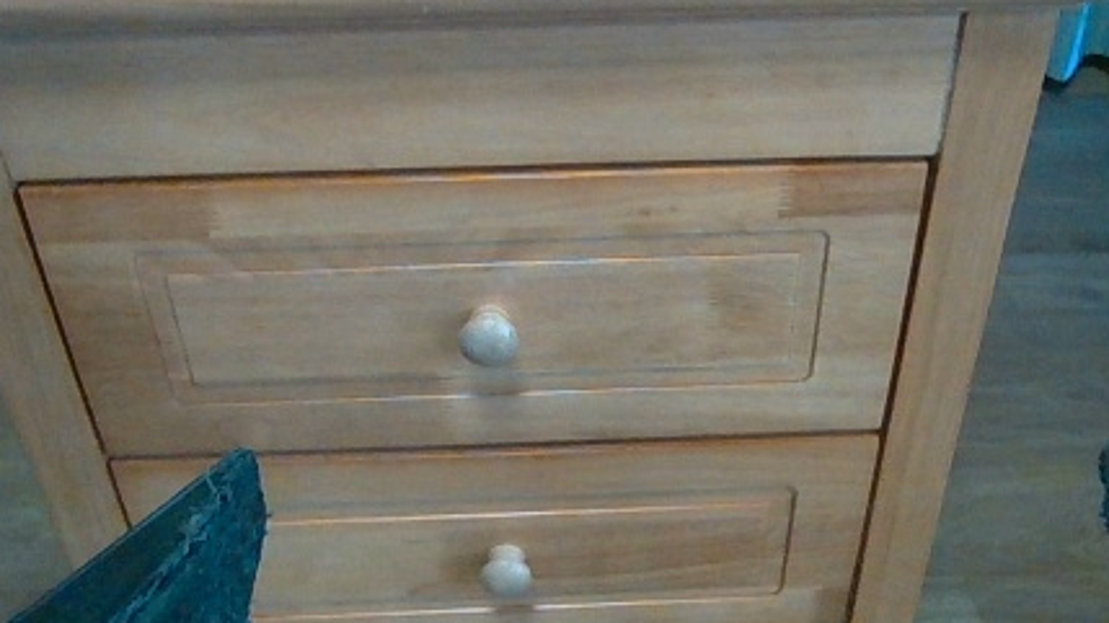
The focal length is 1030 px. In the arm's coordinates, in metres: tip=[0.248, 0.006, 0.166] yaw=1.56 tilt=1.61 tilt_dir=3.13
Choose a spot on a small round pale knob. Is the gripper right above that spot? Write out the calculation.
Small round pale knob: pixel (492, 337)
Going straight down, the gripper lands: below the picture
Offset right in the picture ~ -0.052 m
Offset up in the picture ~ 0.296 m
Picture right, in the arm's axes = (cos(yaw), sin(yaw)) = (cos(1.56), sin(1.56)) = (0.011, 1.000)
Picture up, in the arm's axes = (-sin(yaw), cos(yaw)) = (-1.000, 0.011)
Move = offset right * picture right + offset up * picture up = -0.052 * (0.011, 1.000) + 0.296 * (-1.000, 0.011) = (-0.297, -0.049) m
Goal = tip + move = (0.248, 0.006) + (-0.297, -0.049) = (-0.049, -0.043) m
Length of the move = sqrt((-0.297)**2 + (-0.049)**2) = 0.301 m
Lined up (within 0.02 m)? 0.301 >= 0.02, so no
